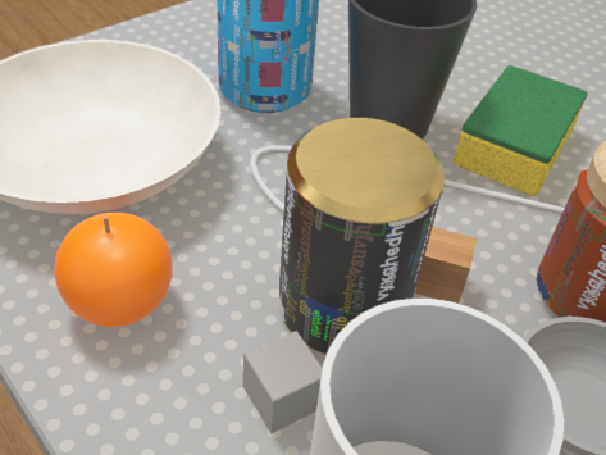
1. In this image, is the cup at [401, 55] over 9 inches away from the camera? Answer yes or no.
Yes
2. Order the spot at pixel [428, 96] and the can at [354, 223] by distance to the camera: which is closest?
The can at [354, 223]
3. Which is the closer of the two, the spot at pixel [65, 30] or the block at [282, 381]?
The block at [282, 381]
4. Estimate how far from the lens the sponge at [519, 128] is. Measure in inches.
19.1 inches
